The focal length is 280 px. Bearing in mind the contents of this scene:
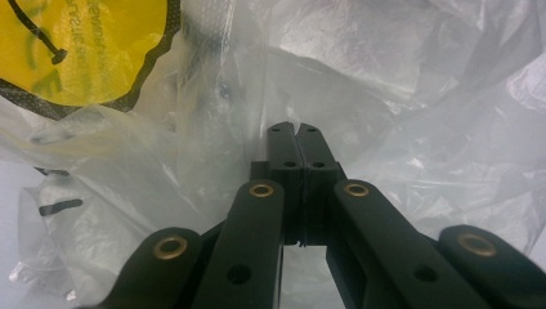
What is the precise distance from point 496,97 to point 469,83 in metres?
0.02

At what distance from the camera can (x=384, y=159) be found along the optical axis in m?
0.15

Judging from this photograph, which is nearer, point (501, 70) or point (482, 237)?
point (482, 237)

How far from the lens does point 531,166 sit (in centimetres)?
15.8

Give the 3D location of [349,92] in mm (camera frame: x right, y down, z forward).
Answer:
(41, -34, 149)

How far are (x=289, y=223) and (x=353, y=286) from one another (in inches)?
1.02

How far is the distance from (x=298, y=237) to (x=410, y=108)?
0.362 feet

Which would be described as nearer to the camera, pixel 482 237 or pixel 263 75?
pixel 482 237

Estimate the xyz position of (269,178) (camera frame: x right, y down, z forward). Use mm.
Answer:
(-1, 7, 85)

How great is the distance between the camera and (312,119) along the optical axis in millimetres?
148

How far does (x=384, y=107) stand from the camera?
0.15 meters

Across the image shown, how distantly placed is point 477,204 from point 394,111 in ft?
0.24

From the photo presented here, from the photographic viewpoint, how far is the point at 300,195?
0.279 feet

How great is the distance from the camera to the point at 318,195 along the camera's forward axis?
0.08m

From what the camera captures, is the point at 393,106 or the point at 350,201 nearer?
the point at 350,201

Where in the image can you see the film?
[385,97]

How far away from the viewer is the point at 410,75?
0.522 ft

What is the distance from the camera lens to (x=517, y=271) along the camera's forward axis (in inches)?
2.00
